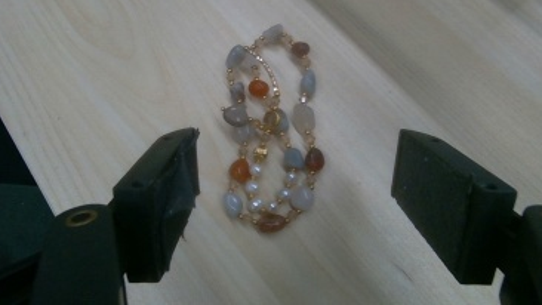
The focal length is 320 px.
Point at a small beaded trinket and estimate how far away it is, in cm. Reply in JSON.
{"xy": [253, 131], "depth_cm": 13.7}
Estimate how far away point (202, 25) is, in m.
0.16
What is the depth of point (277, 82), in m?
0.15
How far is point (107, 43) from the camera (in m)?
0.15
